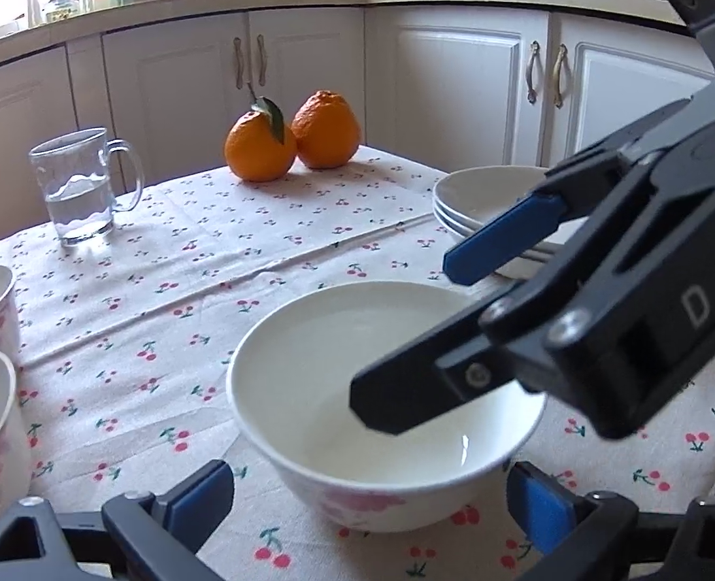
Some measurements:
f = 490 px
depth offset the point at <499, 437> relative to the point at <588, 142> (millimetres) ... -753
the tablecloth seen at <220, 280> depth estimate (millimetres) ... 335
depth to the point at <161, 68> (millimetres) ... 1039
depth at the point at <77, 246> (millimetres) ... 406
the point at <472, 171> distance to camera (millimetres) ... 407
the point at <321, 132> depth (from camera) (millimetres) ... 530
